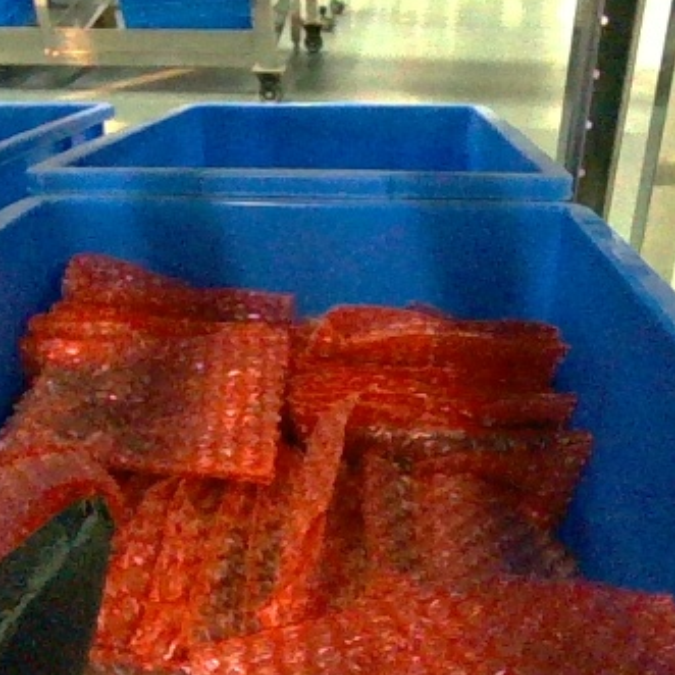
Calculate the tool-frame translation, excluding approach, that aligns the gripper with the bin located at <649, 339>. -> Right by 10.7 centimetres; down by 9.8 centimetres
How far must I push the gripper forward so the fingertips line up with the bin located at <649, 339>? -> 21.5 centimetres
